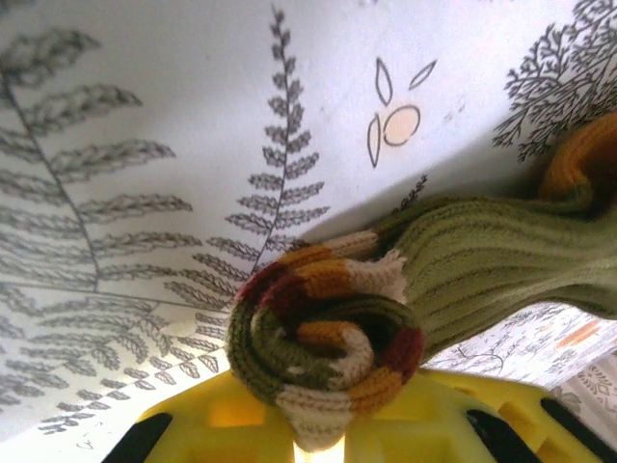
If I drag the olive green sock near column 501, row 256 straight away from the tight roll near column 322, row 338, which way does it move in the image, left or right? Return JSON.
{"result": "right"}

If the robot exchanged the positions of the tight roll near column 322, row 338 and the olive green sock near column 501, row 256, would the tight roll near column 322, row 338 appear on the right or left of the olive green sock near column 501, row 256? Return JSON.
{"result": "right"}

